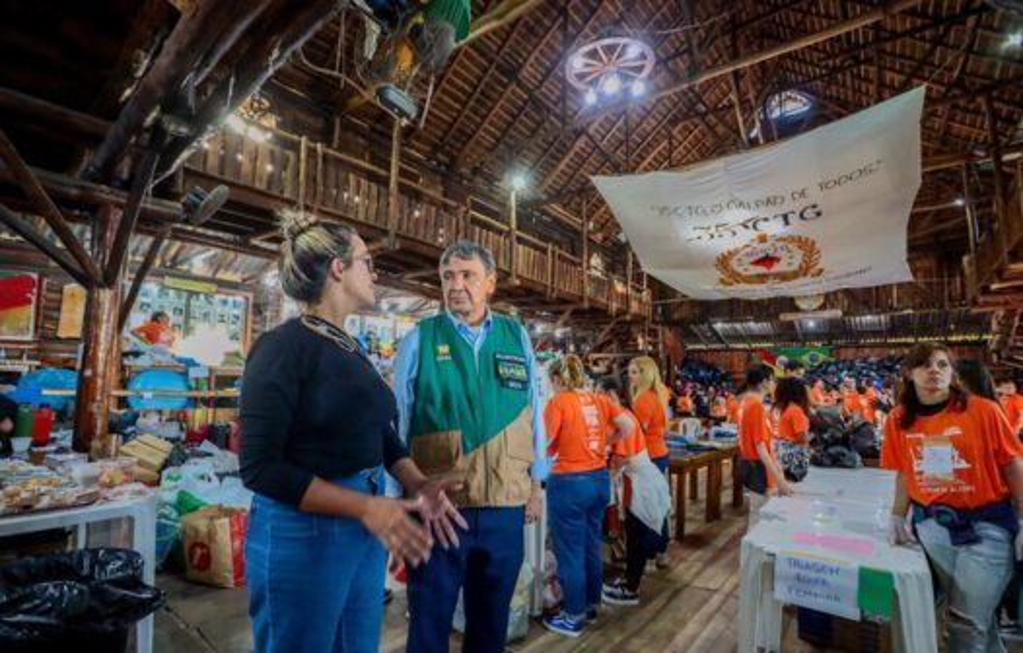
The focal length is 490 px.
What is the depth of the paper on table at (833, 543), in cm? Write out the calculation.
Edges: (793, 536), (873, 548)
Real size ≈ 38.7 cm
Size in the image = √((873 - 793)² + (548 - 536)²) = 81 px
Distance = focal length · real size / size in the image = 490 · 38.7 / 81 = 234.1 cm
